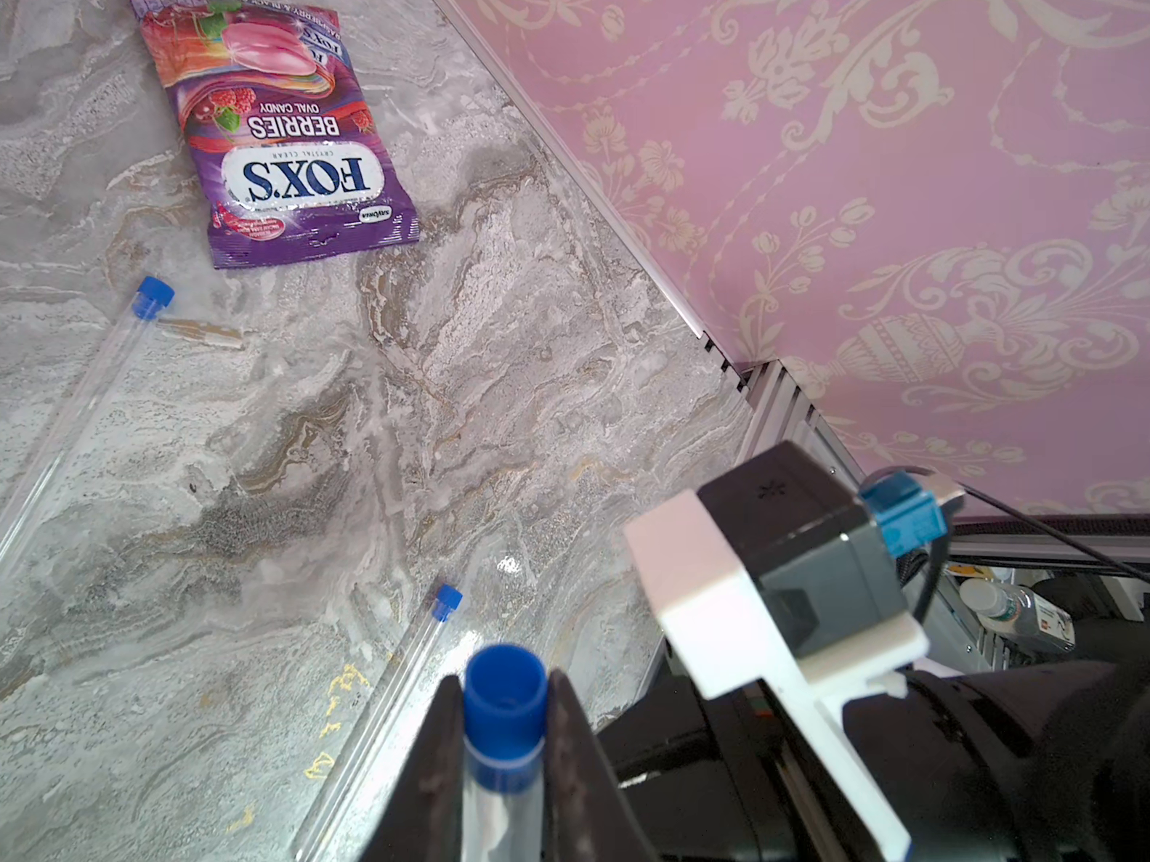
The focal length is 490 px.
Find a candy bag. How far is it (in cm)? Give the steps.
Pixel: (300, 185)
Edge pixels: (187, 143), (359, 88)
Apparent span = √((359 - 187)² + (143 - 88)²) = 181 px
Actual span ≈ 11.6 cm
Distance from the camera = focal length × actual span / apparent span = 490 × 11.6 / 181 = 31.4 cm
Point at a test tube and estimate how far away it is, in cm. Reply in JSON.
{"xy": [4, 545], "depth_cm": 23.6}
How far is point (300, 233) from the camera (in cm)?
31.1
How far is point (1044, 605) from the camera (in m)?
0.664
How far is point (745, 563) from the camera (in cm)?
9.5
